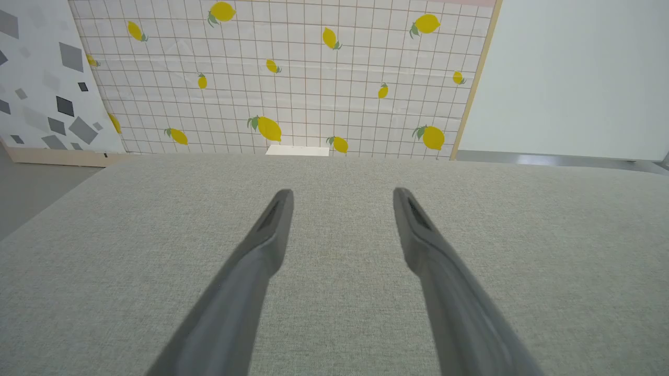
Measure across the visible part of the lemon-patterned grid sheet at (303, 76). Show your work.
Real span ≈ 122.6 cm
Opposite edges: (93, 72), (472, 80)
Span in the image = √((472 - 93)² + (80 - 72)²) = 379 px
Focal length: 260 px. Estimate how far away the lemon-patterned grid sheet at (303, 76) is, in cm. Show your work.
Distance from the camera = focal length × real span / span in the image = 260 × 122.6 / 379 = 84.1 cm
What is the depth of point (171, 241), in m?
0.242
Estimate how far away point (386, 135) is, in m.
0.902
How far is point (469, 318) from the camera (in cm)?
5.5
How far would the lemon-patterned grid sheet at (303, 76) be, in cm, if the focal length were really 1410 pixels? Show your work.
Distance from the camera = focal length × real span / span in the image = 1410 × 122.6 / 379 = 456.1 cm
